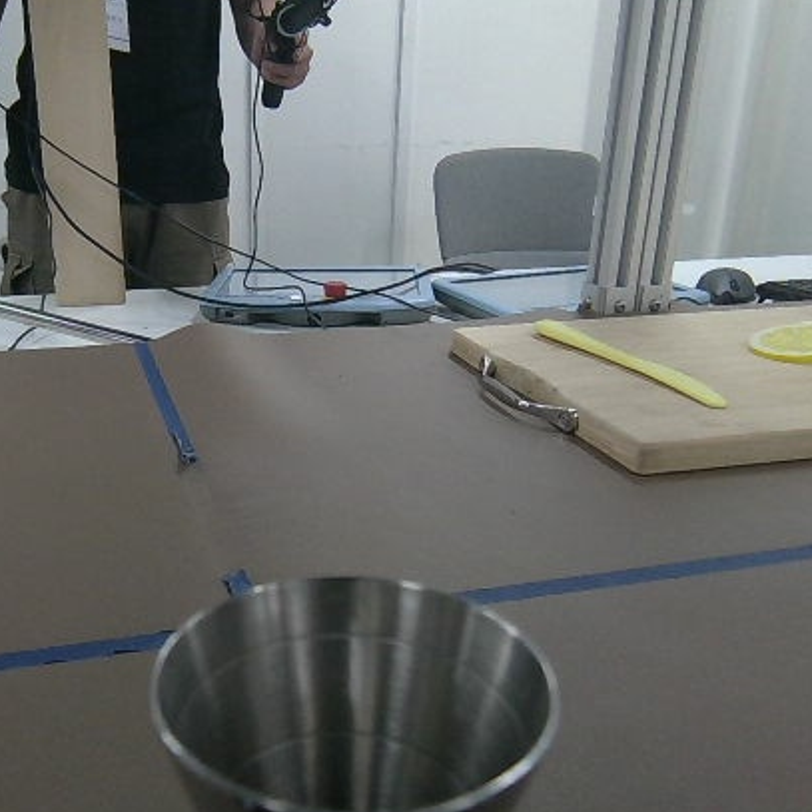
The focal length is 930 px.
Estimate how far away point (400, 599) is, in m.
0.214
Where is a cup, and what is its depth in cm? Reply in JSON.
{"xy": [354, 745], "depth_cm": 21.3}
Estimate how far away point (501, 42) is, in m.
2.596
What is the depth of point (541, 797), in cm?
25.6
